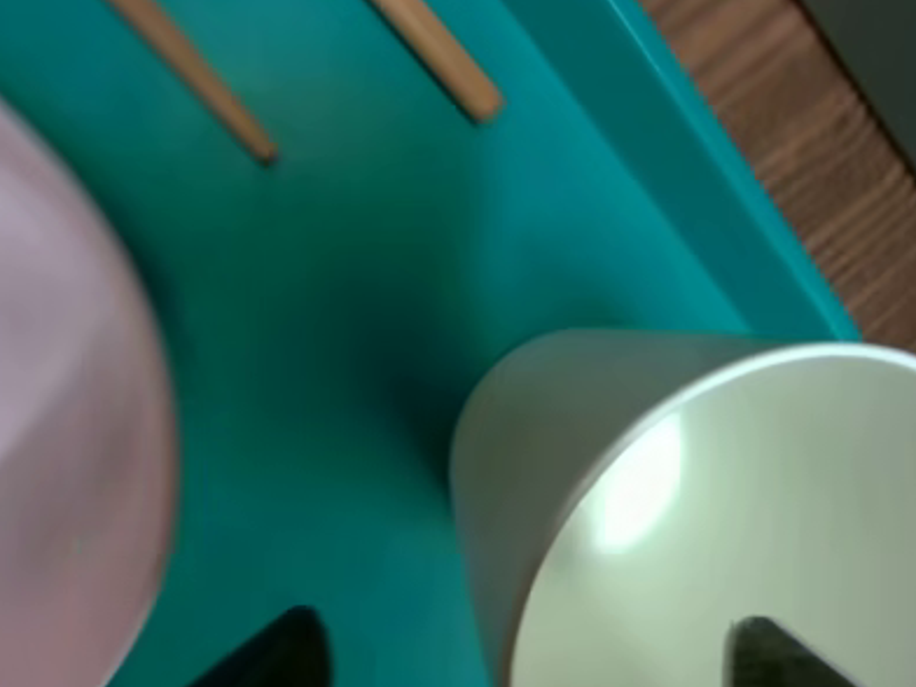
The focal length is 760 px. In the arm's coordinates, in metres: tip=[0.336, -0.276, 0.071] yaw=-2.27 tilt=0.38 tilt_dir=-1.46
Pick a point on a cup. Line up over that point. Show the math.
Cup: at (720, 538)
Where the gripper would land: (525, 648)
Error right in the picture ≈ 0.053 m
Error up in the picture ≈ -0.009 m, ignoring height (the point only appears above the landing spot because of the viewpoint)
Picture right, in the arm's axes = (cos(yaw), sin(yaw)) = (cos(-2.27), sin(-2.27)) = (-0.644, -0.765)
Picture up, in the arm's axes = (-sin(yaw), cos(yaw)) = (0.765, -0.644)
Move = error right × picture right + error up × picture up = 0.053 × (-0.644, -0.765) + (-0.009) × (0.765, -0.644) = (-0.041, -0.035) m
Target = tip + move = (0.336, -0.276) + (-0.041, -0.035) = (0.295, -0.311) m
Length of the move = √((-0.041)² + (-0.035)²) = 0.054 m
Lined up before the move (within 0.02 m)? 0.054 ≥ 0.02, so no
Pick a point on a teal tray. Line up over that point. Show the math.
Teal tray: at (368, 377)
Where the gripper would land: (525, 648)
Error right in the picture ≈ -0.014 m
Error up in the picture ≈ 0.021 m
Picture right, in the arm's axes = (cos(yaw), sin(yaw)) = (cos(-2.27), sin(-2.27)) = (-0.644, -0.765)
Picture up, in the arm's axes = (-sin(yaw), cos(yaw)) = (0.765, -0.644)
Move = error right × picture right + error up × picture up = -0.014 × (-0.644, -0.765) + 0.021 × (0.765, -0.644) = (0.025, -0.003) m
Target = tip + move = (0.336, -0.276) + (0.025, -0.003) = (0.361, -0.279) m
Length of the move = √(0.025² + (-0.003)²) = 0.025 m
Lined up before the move (within 0.02 m)? 0.025 ≥ 0.02, so no
